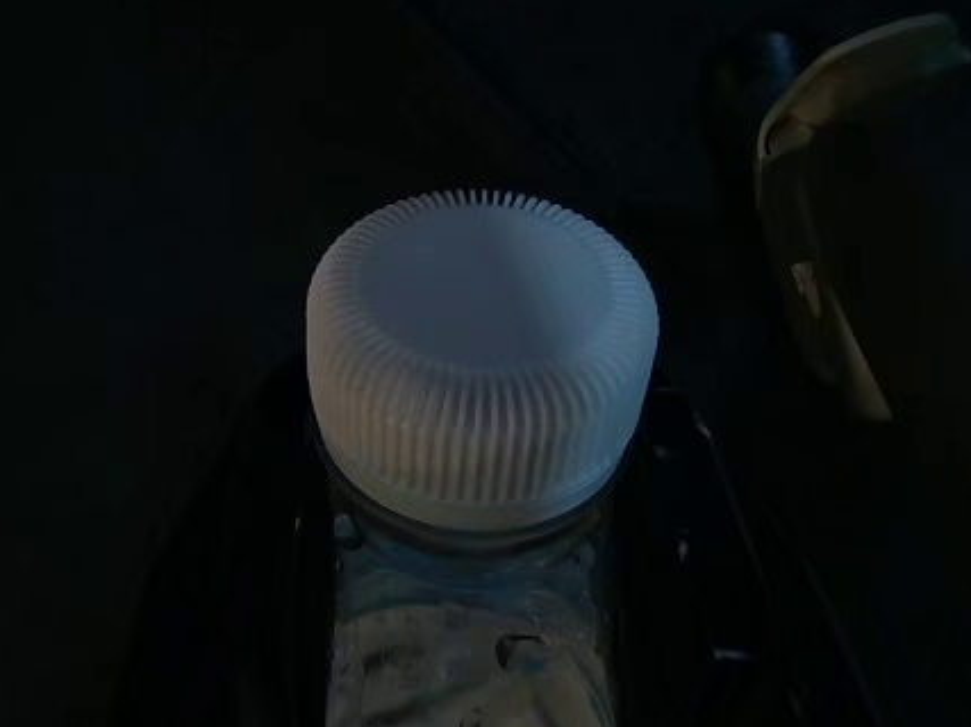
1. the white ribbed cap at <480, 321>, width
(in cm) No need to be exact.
3 centimeters
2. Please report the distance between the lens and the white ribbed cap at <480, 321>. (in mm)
71 millimeters
